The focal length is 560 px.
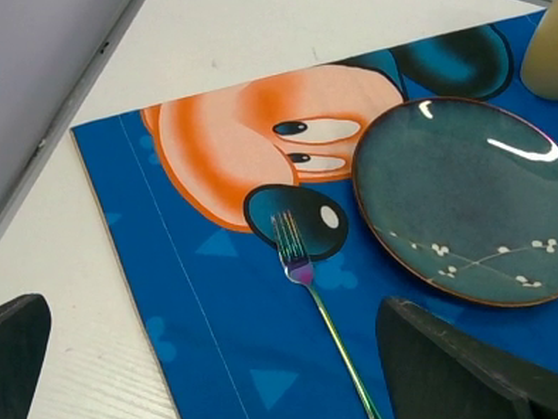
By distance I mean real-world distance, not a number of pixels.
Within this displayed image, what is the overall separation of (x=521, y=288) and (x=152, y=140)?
1.083 feet

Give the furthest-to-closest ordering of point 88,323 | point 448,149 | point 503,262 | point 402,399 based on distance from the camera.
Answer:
point 448,149 → point 503,262 → point 88,323 → point 402,399

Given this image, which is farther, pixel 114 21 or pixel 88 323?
pixel 114 21

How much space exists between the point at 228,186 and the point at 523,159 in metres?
0.27

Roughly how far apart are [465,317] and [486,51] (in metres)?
0.33

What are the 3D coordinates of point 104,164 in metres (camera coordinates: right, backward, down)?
(-0.151, -0.468, -0.038)

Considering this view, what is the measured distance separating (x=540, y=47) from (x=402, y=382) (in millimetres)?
539

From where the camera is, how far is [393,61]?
59.6cm

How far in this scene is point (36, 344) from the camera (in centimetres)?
13.4

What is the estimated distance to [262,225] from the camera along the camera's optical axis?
45.8 cm

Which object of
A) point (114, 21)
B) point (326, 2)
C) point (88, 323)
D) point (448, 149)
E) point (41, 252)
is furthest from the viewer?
point (326, 2)

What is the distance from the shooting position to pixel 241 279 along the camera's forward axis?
428 mm

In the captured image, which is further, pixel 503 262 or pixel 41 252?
pixel 503 262

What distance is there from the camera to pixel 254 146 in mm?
504

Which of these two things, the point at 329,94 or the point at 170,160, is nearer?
the point at 170,160

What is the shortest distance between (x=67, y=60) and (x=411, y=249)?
375 millimetres

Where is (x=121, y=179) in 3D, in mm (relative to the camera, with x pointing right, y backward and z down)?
(-134, -463, -26)

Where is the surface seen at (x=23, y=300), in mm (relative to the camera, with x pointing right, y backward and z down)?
(-63, -130, 22)

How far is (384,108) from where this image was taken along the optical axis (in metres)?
0.56

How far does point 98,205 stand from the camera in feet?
1.46

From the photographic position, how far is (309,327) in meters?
0.41

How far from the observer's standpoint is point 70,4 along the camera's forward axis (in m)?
0.52

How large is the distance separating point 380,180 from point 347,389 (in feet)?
0.60
